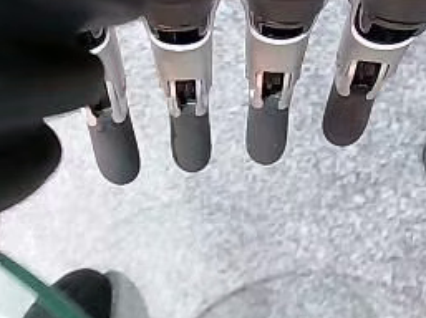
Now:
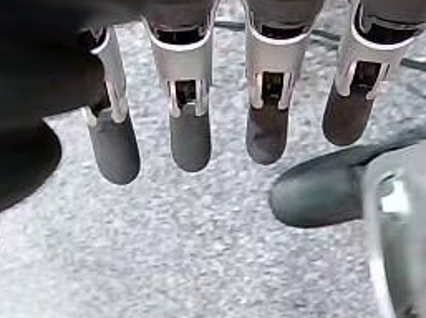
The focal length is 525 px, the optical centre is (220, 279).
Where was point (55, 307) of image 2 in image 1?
[188, 246]
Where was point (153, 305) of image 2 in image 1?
[283, 252]
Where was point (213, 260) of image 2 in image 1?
[350, 213]
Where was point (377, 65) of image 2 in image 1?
on the gripper
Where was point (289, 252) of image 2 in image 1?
out of view
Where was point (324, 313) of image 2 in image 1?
out of view
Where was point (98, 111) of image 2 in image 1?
on the gripper
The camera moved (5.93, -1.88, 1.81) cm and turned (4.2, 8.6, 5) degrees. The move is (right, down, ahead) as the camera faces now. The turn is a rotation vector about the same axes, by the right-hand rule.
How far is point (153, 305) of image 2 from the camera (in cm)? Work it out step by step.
In image 1: (283, 252)
Lens distortion: small
With the camera's turn undone = (283, 252) rotated by (-4.2, -8.6, -5) degrees = (203, 289)
Parallax in x = 203 − 153 = 50 px
Pixels from centre = 203 − 220 = -17 px
Depth = (focal length × move right − pixels from centre × move ahead) / parallax = (525 × 5.93 − (-17) × 1.81) / 50 = (3113.25 − (-30.77)) / 50 = 3144.02 / 50 = 62.9 cm
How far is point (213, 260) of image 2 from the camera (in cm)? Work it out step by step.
In image 1: (350, 213)
Lens distortion: small
With the camera's turn undone = (350, 213) rotated by (-4.2, -8.6, -5) degrees = (264, 246)
Parallax in x = 264 − 213 = 51 px
Pixels from centre = 264 − 220 = 44 px
Depth = (focal length × move right − pixels from centre × move ahead) / parallax = (525 × 5.93 − 44 × 1.81) / 51 = (3113.25 − 79.64) / 51 = 3033.61 / 51 = 59.5 cm
